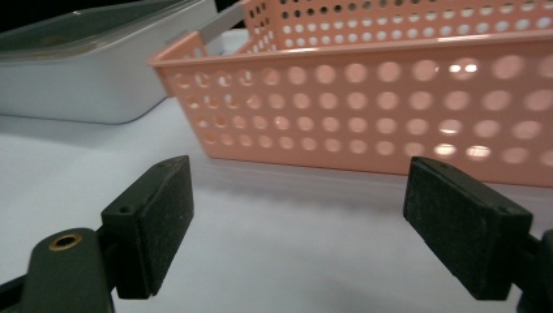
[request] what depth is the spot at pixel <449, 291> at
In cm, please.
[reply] 12.0 cm
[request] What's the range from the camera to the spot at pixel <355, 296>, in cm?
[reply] 12.7 cm
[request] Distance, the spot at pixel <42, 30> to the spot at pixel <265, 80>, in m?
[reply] 0.492 m
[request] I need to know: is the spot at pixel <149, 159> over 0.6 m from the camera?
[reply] No
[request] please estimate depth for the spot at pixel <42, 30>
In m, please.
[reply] 0.448 m
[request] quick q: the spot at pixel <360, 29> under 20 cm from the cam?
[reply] No
